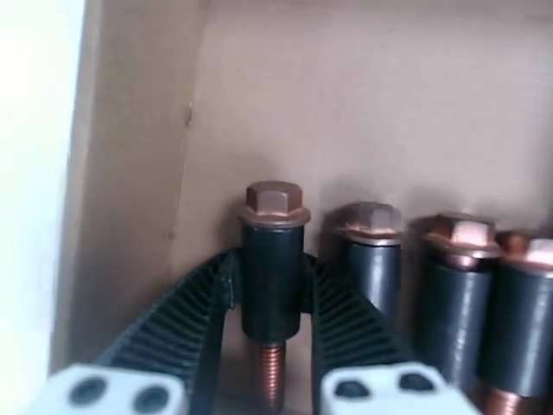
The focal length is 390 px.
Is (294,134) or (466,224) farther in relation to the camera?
(294,134)

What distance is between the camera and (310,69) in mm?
133

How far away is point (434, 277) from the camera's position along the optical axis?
0.114m

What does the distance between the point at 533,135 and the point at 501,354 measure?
6.6cm

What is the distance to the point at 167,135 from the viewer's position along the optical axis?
135 mm

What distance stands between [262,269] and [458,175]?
6.9cm

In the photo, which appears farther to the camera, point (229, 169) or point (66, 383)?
point (229, 169)

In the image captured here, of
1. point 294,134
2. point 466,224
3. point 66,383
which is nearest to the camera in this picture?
point 66,383

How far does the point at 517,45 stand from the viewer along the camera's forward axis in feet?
0.391

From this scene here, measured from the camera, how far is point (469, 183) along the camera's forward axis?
0.410ft

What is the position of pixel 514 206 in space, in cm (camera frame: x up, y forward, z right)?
(0.1, 12.3, 7.2)

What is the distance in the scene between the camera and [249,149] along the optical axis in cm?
14.1

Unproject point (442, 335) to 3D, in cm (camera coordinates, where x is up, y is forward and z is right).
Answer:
(-3.7, 11.3, 4.6)

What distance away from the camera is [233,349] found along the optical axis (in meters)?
0.146

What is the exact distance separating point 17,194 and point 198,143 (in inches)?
2.74

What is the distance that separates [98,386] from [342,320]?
0.181 ft

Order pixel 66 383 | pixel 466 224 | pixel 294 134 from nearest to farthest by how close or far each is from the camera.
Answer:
pixel 66 383 < pixel 466 224 < pixel 294 134

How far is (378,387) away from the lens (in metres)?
0.074

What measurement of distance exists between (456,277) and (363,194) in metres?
0.039

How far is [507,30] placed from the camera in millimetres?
119

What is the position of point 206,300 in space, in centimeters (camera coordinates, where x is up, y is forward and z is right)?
(-2.5, 10.7, -2.1)

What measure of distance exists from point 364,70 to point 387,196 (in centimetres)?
4.2

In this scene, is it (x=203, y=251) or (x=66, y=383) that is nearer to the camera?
(x=66, y=383)
